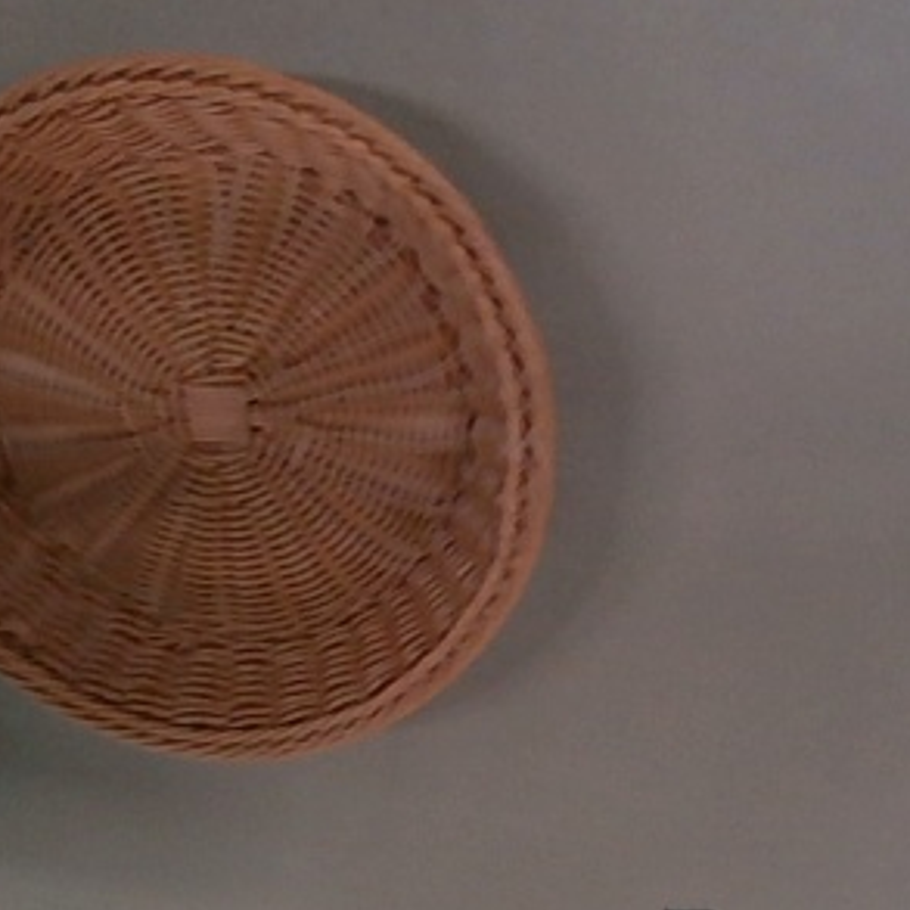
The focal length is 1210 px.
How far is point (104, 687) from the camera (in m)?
0.536
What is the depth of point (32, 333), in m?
0.521
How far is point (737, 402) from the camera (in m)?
0.506
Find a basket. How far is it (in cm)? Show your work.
Pixel: (203, 420)
Endpoints: (3, 96), (397, 714)
Apparent size = sqrt((397 - 3)**2 + (714 - 96)**2) = 733 px
Real size ~ 28.7 cm
Depth = focal length * real size / apparent size = 1210 * 28.7 / 733 = 47.4 cm
